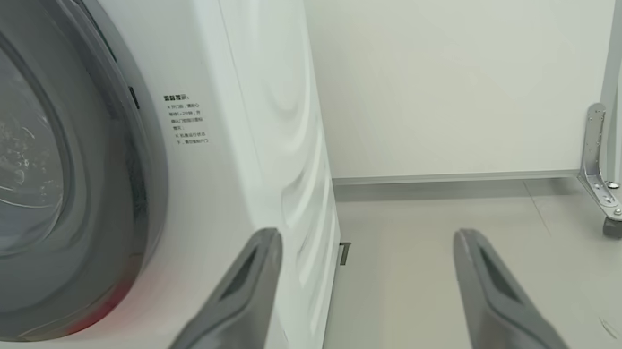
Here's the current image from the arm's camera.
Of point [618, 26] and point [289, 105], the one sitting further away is point [618, 26].
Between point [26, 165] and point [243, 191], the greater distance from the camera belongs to point [26, 165].
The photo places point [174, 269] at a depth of 18.3 in.
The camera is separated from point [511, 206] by 38.2 in.
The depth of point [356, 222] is 39.6 in.
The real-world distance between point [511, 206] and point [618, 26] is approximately 16.3 in.
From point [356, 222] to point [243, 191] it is 24.6 in.
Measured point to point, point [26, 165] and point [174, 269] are 7.5 in apart.
